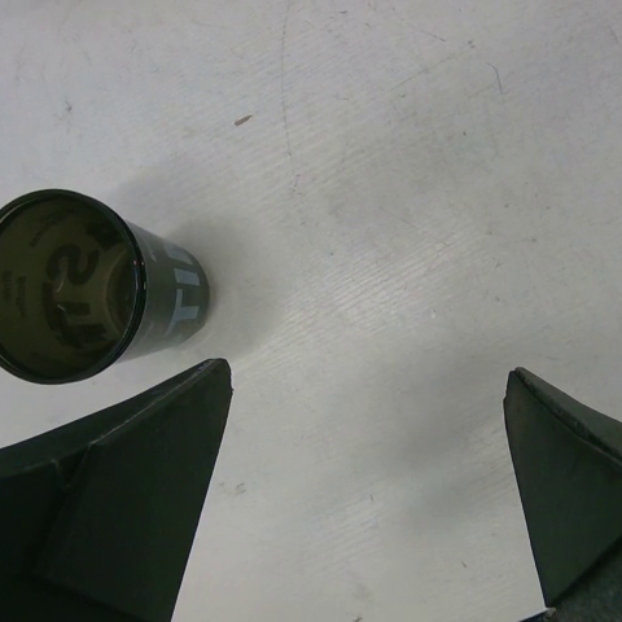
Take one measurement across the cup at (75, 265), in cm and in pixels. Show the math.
True size ~ 8.4 cm
Edges: (47, 191), (113, 364)
Size in the image = sqrt((113 - 47)**2 + (364 - 191)**2) = 185 px
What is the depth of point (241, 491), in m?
0.316
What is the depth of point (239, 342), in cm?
31.7
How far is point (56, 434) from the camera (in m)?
0.091
